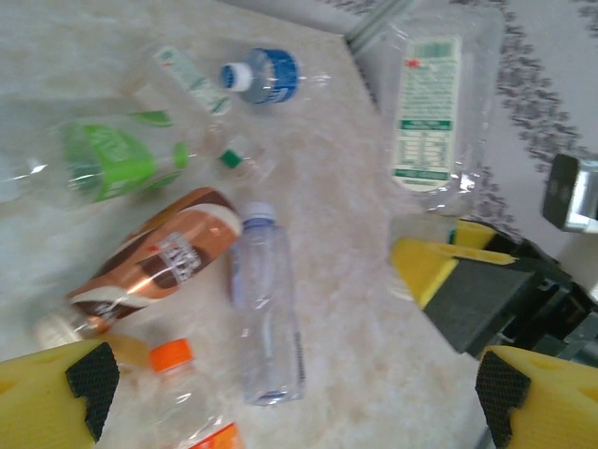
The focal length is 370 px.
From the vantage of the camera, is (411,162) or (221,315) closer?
(411,162)

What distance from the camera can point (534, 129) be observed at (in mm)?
583

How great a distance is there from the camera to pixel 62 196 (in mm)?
287

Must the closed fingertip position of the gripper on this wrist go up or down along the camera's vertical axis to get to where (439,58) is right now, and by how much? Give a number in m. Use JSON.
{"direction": "up", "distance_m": 0.120}

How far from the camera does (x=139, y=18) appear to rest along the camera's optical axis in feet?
1.31

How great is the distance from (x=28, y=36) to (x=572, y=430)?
42.5 centimetres

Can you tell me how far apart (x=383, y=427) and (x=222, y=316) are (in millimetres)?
233

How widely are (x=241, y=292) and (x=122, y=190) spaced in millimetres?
133

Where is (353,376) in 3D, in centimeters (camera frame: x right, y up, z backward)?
(6.8, -16.7, -41.2)

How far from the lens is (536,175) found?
0.59 m

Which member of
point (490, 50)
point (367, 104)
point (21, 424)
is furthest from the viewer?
point (367, 104)

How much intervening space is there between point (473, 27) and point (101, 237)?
291mm

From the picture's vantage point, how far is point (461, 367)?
0.56 metres

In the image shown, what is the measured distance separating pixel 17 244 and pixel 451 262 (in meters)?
0.29

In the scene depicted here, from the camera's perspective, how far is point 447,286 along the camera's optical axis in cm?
19.6

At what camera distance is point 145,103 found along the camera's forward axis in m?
0.37

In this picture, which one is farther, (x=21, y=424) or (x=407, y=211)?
(x=407, y=211)

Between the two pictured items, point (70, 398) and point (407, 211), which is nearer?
point (70, 398)

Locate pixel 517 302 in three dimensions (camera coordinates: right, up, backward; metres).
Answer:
(0.119, -0.040, -0.193)

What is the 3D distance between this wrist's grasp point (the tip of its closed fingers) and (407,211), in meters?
0.14

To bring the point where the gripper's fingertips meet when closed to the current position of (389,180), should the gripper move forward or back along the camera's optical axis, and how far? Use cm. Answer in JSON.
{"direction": "forward", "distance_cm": 10.8}

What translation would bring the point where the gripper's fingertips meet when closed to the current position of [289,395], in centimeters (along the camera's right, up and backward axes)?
(-0.4, -10.2, -20.5)

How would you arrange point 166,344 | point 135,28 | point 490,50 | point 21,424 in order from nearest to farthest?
1. point 21,424
2. point 490,50
3. point 166,344
4. point 135,28

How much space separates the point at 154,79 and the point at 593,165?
0.34 m

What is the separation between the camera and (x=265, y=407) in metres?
0.33

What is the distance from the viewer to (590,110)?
53.2cm

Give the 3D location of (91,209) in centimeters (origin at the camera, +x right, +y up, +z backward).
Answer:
(-16.5, 1.5, -29.8)
